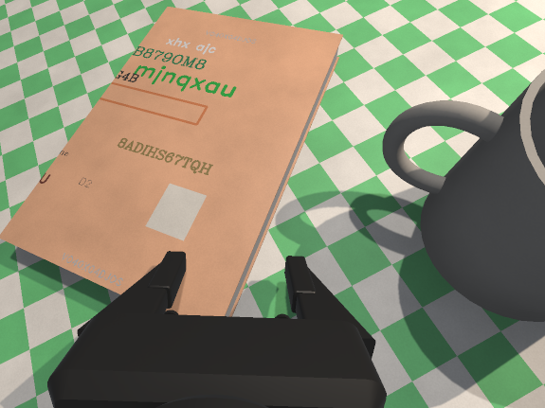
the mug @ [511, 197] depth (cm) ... 10.8
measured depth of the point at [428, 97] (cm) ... 21.6
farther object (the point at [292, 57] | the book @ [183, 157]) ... point at [292, 57]
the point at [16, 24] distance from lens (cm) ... 28.7
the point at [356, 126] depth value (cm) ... 20.9
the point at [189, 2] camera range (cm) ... 28.1
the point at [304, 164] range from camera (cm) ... 19.8
